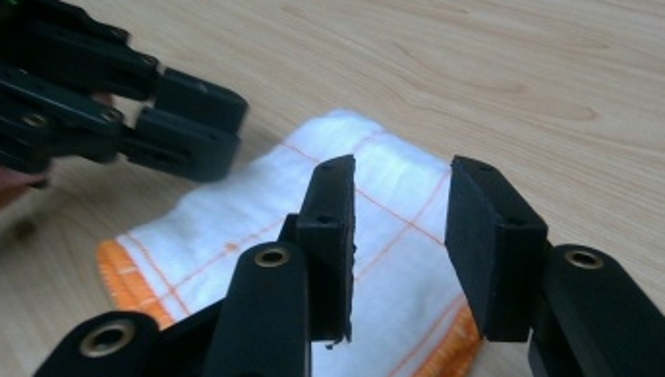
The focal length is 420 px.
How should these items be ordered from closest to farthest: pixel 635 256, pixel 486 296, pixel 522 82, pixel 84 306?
pixel 486 296 < pixel 635 256 < pixel 84 306 < pixel 522 82

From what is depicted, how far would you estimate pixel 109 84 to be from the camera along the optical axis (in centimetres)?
19.0

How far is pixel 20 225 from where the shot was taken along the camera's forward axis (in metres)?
0.25

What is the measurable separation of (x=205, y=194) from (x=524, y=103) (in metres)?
0.18

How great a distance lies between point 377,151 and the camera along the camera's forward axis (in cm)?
21.2

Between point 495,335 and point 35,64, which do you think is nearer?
point 495,335

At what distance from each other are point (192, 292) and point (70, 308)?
0.239ft

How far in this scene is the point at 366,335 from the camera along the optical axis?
15.8cm

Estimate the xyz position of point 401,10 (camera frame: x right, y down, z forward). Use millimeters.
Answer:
(53, -138, 317)

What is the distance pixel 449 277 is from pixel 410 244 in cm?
2.2

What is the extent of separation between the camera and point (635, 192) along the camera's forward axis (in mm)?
184

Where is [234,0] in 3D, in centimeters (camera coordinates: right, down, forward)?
(-8.8, -17.0, 38.1)

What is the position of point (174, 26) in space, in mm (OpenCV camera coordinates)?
(-137, -143, 372)

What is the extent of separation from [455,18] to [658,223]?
0.20 metres

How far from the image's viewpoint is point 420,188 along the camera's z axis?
0.20 meters

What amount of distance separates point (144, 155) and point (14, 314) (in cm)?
11.6

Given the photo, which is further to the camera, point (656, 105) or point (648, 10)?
point (648, 10)

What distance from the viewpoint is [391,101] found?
10.02 inches

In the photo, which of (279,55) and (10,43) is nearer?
(10,43)

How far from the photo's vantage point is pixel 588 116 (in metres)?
0.22

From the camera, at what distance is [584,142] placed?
207 millimetres

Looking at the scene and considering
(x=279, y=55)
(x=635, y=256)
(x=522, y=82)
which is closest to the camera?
(x=635, y=256)
